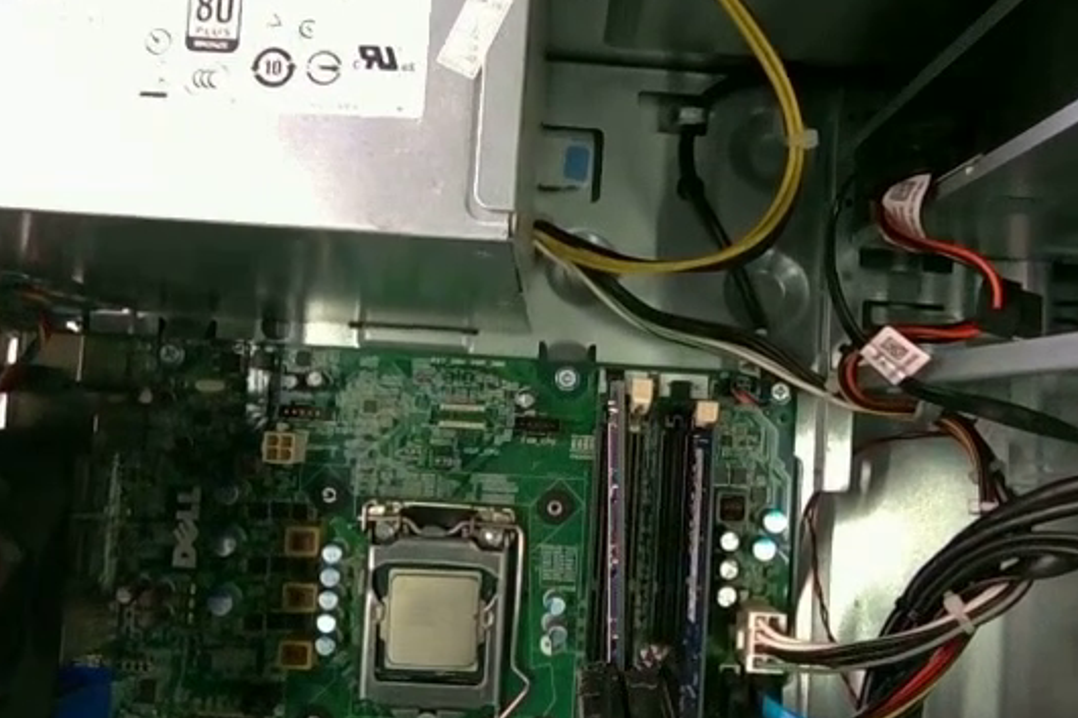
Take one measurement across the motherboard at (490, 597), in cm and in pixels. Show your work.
Real size ≈ 22.5 cm
Endpoints: (104, 597), (788, 597)
Size in pixels = 788 - 104 = 684 px
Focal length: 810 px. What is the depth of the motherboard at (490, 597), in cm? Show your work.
Depth = focal length * real size / size in pixels = 810 * 22.5 / 684 = 26.6 cm
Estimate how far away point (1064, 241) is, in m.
0.26
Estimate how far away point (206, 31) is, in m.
0.13
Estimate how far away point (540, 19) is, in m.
0.17
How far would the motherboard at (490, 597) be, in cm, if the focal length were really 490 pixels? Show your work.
Depth = focal length * real size / size in pixels = 490 * 22.5 / 684 = 16.1 cm
